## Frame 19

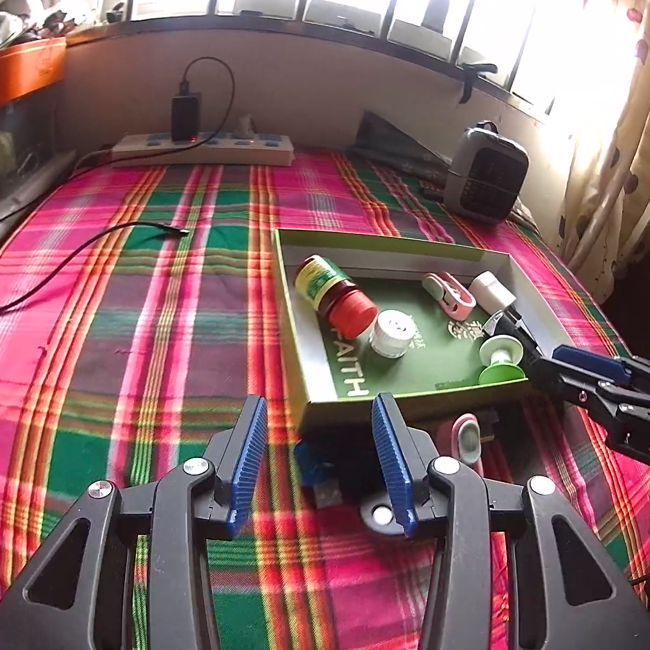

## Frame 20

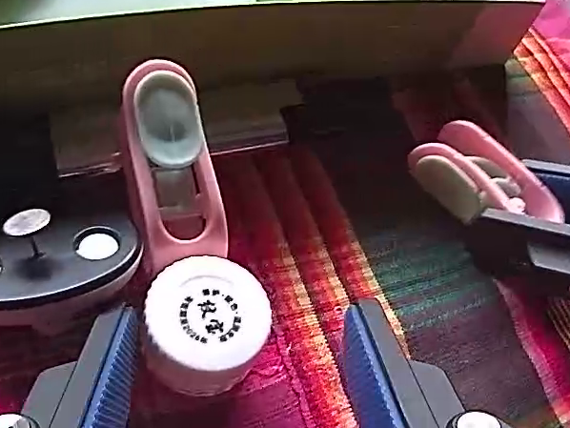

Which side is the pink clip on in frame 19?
right
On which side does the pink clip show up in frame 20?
left
